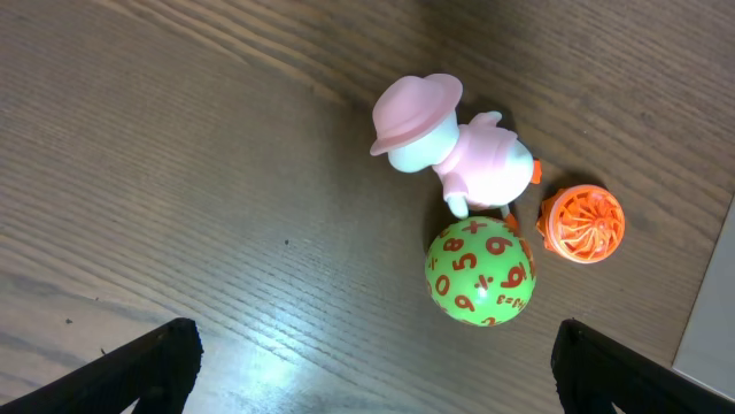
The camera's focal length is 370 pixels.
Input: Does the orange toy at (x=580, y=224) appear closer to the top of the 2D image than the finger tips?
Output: Yes.
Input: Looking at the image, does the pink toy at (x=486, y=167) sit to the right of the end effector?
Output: Yes.
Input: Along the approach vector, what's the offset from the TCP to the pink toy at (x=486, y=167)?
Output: That'd be 14.0 centimetres.
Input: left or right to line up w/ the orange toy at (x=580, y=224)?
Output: Right!
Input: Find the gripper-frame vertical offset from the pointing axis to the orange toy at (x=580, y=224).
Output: It's 4.5 centimetres down.
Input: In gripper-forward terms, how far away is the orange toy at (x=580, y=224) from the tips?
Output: Around 14.4 centimetres to go.
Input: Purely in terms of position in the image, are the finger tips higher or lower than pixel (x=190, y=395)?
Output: The finger tips are higher in the image.
